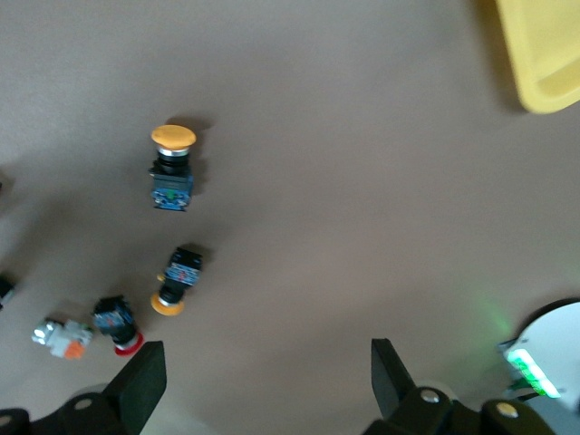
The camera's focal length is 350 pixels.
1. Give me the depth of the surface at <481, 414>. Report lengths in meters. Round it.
The surface at <481, 414> is at a depth of 0.10 meters.
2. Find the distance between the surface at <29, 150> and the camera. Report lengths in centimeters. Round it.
Measured from the camera, the surface at <29, 150> is 34 centimeters away.
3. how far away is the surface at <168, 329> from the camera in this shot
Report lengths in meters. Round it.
From the lens, the surface at <168, 329> is about 0.49 meters away.
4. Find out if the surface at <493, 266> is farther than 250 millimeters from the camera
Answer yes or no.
Yes.
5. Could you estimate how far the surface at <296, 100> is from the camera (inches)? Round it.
The camera sees the surface at <296, 100> at a depth of 13 inches.
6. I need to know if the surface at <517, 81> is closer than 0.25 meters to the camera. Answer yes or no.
No.
